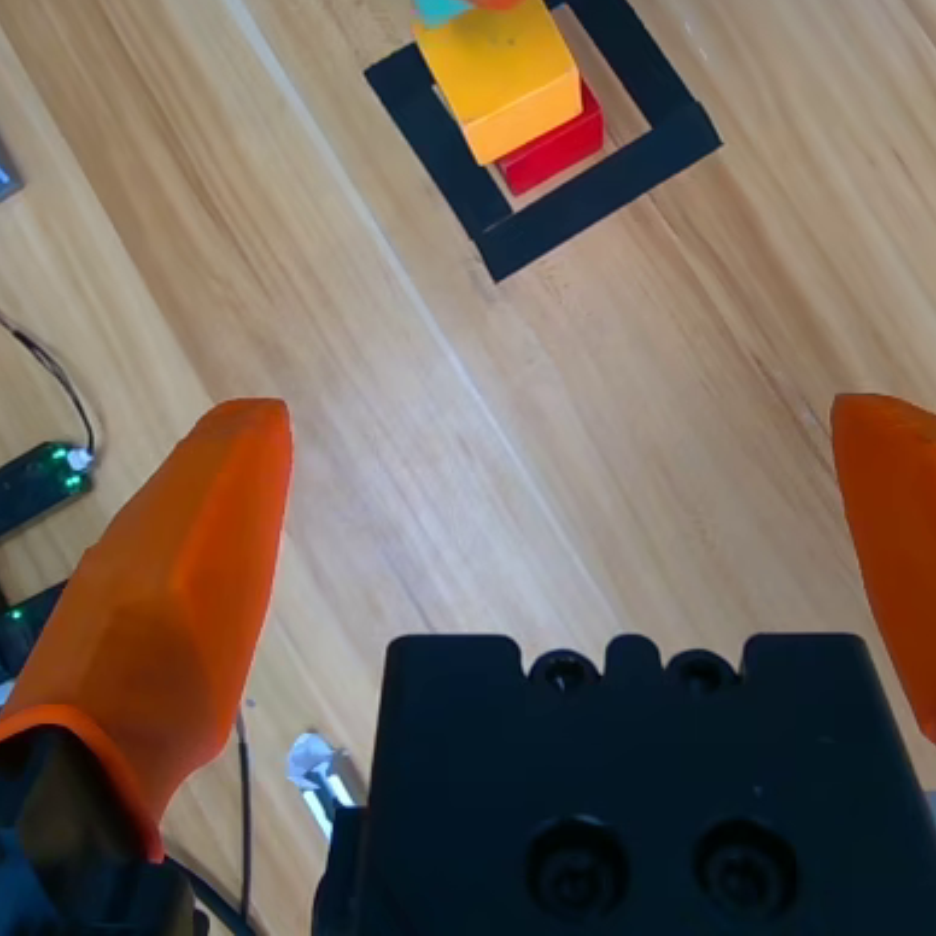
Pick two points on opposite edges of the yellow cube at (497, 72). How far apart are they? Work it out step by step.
Actual size ≈ 4.0 cm
Edges: (446, 100), (561, 38)
Apparent size = sqrt((561 - 446)^2 + (100 - 38)^2) = 131 px
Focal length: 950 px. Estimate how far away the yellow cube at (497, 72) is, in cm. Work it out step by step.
Distance = focal length * actual size / apparent size = 950 * 4.0 / 131 = 29.0 cm
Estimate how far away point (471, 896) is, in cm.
6.3
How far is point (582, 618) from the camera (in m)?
0.35
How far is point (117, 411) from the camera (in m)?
0.37
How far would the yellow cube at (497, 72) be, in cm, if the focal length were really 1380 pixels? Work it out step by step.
Distance = focal length * actual size / apparent size = 1380 * 4.0 / 131 = 42.1 cm
